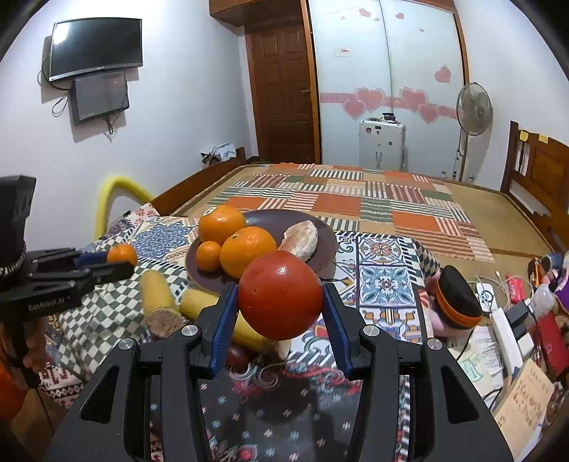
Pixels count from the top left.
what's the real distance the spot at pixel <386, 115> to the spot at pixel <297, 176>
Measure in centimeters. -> 106.3 cm.
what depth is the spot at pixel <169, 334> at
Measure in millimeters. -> 161 mm.
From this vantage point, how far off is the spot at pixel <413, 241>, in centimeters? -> 28.9 cm.
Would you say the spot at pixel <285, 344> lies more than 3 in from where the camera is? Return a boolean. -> True
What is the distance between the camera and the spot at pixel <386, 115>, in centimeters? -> 143.5 cm.
